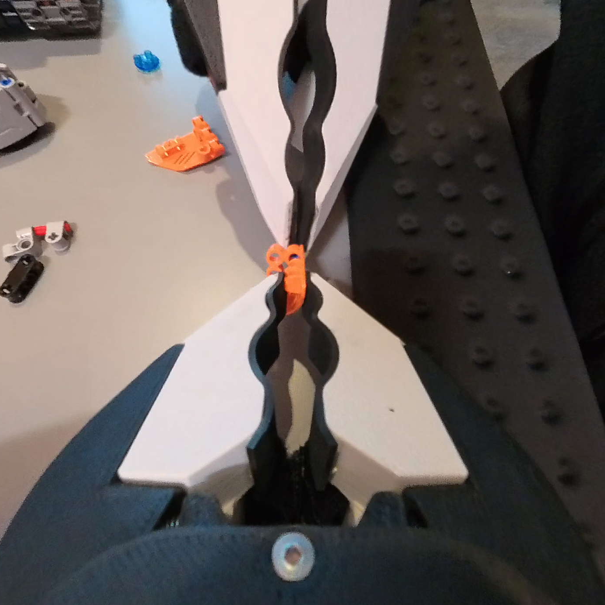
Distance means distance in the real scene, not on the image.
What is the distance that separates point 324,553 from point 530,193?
0.209 m

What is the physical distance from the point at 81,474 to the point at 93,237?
6.06 inches

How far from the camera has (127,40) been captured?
9.72 inches

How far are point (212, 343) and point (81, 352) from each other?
0.101m

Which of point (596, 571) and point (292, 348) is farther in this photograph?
point (292, 348)

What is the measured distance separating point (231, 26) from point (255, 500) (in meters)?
0.170

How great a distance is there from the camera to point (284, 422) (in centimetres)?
15.3

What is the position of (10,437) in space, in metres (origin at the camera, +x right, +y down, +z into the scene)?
(-0.121, 0.056, 0.143)

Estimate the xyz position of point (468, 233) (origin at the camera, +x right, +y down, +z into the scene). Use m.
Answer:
(0.081, -0.033, 0.175)

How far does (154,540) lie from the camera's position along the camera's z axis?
49mm

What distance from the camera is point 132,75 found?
0.234 meters

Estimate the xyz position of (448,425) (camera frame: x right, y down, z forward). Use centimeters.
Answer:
(3.0, 2.5, 7.2)

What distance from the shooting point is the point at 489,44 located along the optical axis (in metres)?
1.528

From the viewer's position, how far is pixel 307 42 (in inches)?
5.38

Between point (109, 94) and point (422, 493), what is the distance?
27.3 centimetres

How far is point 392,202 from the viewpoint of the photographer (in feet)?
0.591

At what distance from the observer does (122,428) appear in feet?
0.231

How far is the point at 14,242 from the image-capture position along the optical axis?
7.04 inches

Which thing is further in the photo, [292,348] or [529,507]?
[292,348]

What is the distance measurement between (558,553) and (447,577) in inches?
0.79
